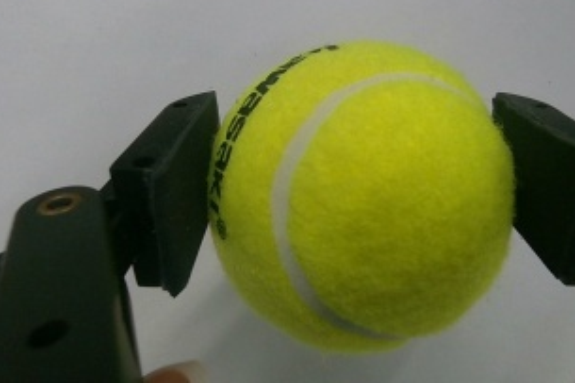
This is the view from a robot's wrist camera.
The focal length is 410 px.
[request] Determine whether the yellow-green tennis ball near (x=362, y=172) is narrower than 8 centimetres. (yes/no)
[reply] yes
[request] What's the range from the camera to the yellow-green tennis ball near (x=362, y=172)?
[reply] 5.8 centimetres
